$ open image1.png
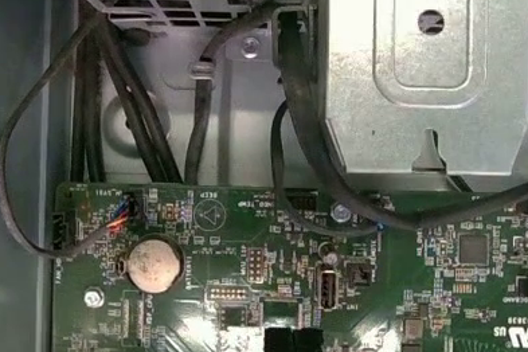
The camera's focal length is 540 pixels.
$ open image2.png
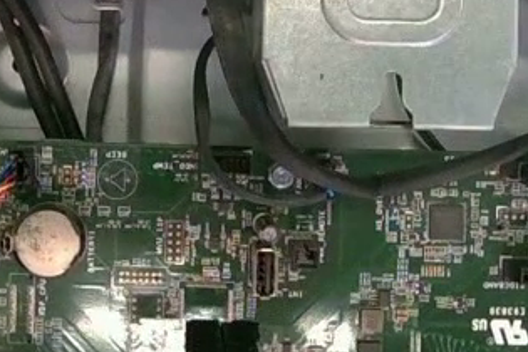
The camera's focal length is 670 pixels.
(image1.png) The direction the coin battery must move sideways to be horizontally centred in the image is right.
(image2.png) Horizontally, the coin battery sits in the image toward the left.
